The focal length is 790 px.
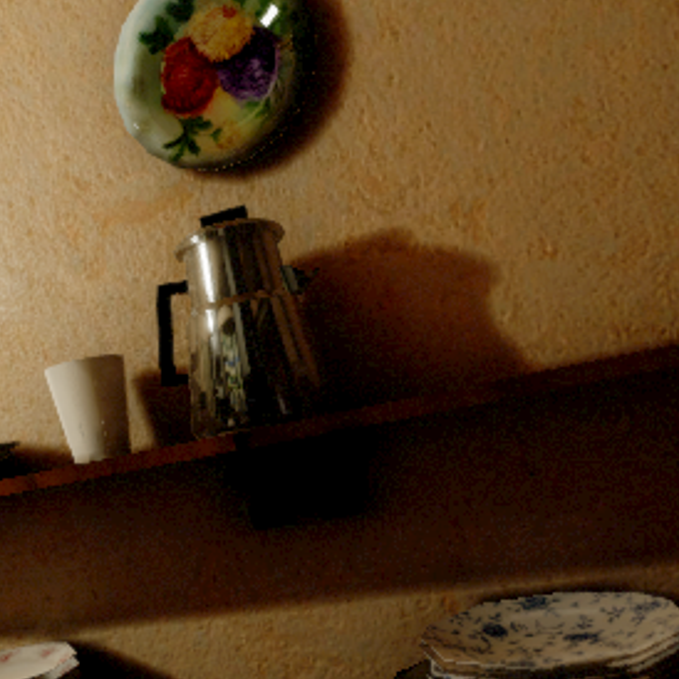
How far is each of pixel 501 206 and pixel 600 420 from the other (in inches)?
11.7

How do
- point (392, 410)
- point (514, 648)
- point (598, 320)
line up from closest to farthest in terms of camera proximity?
point (392, 410) → point (514, 648) → point (598, 320)

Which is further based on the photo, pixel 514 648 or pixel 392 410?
pixel 514 648

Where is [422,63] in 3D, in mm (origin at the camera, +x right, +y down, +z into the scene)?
(96, -357, 1122)

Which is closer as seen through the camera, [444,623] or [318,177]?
[444,623]

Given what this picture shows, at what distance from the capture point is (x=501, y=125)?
1102mm

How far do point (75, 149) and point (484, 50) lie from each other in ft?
1.95

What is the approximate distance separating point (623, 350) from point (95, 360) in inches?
26.1

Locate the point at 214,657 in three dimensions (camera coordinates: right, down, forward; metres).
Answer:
(-0.19, 0.47, 1.12)

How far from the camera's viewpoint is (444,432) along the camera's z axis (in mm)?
1088

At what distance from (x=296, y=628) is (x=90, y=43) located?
923 millimetres

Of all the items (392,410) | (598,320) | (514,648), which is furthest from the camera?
(598,320)

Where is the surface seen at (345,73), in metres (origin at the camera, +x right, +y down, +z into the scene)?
(0.00, -0.36, 1.14)

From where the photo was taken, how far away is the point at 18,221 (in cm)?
121

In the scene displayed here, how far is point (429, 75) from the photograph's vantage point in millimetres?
1119

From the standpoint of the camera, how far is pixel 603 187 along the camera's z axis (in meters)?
1.08

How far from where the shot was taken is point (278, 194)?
1.14 m

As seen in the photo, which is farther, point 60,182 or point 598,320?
point 60,182

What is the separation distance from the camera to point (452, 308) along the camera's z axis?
3.60ft

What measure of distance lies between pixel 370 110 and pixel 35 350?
61 centimetres

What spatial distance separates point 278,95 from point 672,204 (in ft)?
1.68

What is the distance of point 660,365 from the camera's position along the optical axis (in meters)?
0.78

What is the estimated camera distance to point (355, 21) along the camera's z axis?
114 centimetres
